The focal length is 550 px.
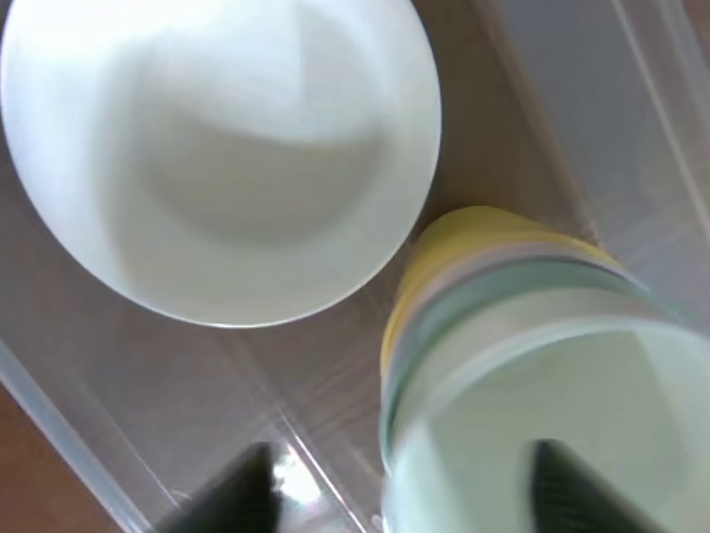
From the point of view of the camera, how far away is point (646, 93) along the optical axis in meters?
0.21

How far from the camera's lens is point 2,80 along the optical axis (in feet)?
0.52

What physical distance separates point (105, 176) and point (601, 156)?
18.4cm

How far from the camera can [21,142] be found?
0.16 metres

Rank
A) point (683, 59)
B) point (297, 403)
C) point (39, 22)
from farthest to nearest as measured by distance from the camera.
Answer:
point (297, 403), point (683, 59), point (39, 22)

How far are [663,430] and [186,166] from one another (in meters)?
0.17

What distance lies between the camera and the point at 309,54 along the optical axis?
0.618 feet

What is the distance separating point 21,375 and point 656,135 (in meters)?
0.30

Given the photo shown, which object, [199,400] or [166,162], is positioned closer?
[166,162]

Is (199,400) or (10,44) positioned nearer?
(10,44)

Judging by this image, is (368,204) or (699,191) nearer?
(368,204)

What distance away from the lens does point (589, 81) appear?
213 millimetres

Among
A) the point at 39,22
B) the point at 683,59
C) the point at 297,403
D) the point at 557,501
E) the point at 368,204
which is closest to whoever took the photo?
the point at 557,501

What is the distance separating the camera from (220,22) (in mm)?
185

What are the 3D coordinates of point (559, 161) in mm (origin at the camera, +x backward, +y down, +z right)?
(-221, -44, 85)

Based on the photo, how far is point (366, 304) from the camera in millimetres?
241

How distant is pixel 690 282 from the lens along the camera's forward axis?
22.9 centimetres

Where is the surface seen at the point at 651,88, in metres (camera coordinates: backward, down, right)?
(-0.212, -0.072, 0.121)

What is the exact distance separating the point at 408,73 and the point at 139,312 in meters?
0.16

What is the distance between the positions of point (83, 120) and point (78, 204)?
24 mm

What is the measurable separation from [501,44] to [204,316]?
5.95 inches

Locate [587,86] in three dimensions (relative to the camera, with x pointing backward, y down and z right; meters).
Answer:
(-0.214, -0.073, 0.094)

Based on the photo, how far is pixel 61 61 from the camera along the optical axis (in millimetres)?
158
